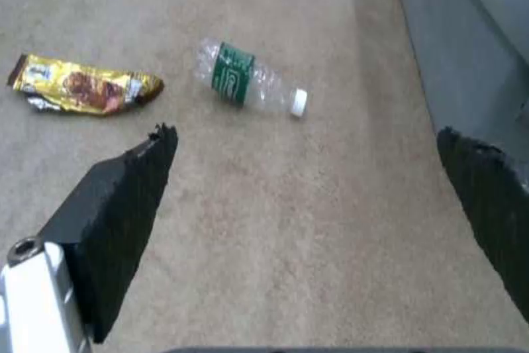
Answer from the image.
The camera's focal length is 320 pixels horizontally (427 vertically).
(1) Find the true width of the gold-and-red wrapper. Report lengths in inches.
Solution: 2.8 inches
